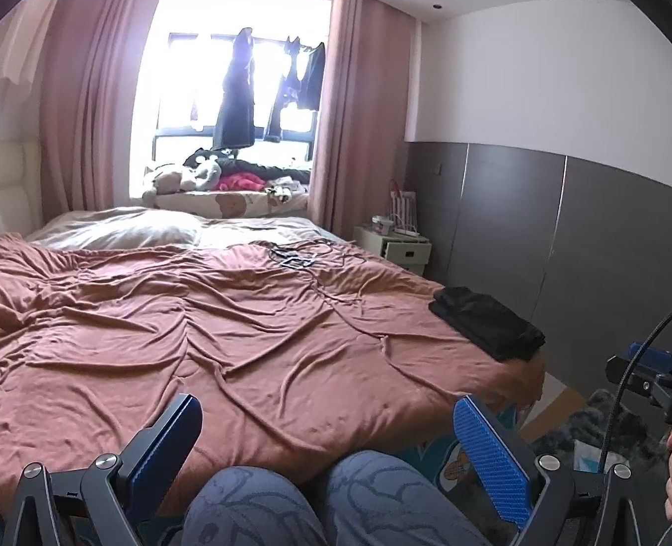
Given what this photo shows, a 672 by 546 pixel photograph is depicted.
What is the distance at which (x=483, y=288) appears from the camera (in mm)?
1713

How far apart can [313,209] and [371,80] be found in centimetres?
106.8

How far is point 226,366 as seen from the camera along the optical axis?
1.626 ft

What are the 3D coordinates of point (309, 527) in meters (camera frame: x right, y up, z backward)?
(-0.023, -0.245, -0.215)

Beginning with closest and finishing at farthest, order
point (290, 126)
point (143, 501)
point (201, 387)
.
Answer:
point (143, 501), point (201, 387), point (290, 126)

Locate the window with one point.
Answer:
(202, 86)

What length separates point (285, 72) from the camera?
6.485ft

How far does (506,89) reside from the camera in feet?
4.53

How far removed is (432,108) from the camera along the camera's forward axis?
1936 millimetres

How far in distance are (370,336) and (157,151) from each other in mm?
2282

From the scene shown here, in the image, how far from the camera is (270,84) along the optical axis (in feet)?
6.60

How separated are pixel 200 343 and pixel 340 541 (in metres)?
0.46

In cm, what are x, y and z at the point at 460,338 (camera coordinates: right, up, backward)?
(30.9, -15.5, -69.0)

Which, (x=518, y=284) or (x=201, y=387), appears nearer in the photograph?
(x=201, y=387)

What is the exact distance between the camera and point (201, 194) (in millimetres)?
1727

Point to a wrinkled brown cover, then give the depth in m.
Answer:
[223,330], 0.622 m

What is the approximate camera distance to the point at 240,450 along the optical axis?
0.32 metres

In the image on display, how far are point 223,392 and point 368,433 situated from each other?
0.23 meters

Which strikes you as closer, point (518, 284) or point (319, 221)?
point (518, 284)
